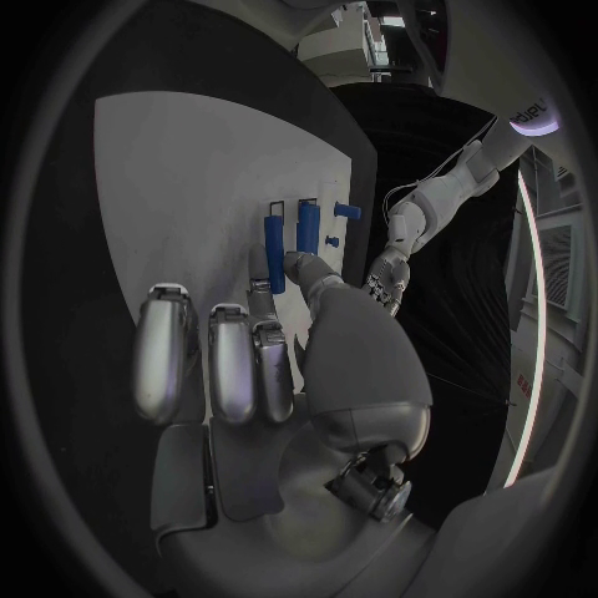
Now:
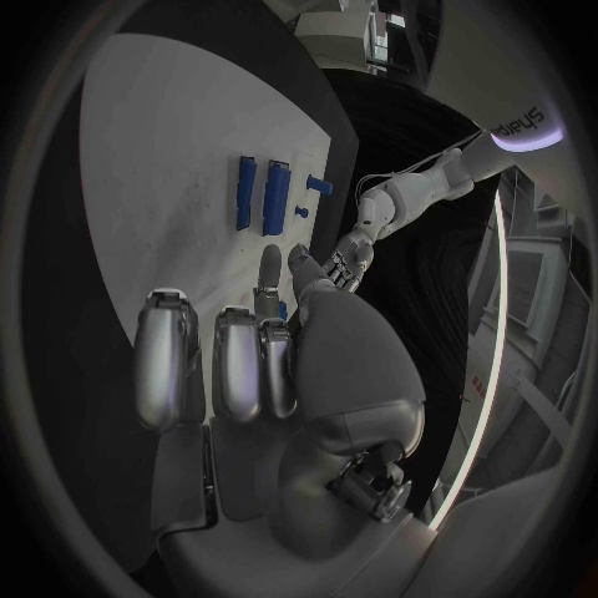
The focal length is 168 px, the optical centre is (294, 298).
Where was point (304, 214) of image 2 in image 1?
[335, 244]
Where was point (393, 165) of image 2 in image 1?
[416, 172]
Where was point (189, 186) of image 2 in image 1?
[221, 240]
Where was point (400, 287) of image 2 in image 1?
[437, 296]
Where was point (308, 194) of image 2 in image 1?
[336, 222]
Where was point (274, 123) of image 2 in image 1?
[296, 159]
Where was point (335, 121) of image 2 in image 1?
[353, 141]
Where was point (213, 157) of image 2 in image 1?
[241, 207]
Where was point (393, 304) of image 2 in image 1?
[431, 315]
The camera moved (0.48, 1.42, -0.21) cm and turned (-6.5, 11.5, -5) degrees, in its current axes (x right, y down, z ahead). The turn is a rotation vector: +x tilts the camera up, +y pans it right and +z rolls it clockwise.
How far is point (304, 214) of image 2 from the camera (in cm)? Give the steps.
In image 1: (335, 244)
Lens distortion: too large to triangulate
Depth ≈ 25.9 cm
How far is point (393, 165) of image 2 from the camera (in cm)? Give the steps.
In image 1: (416, 172)
Lens distortion: too large to triangulate
Depth ≈ 101.4 cm
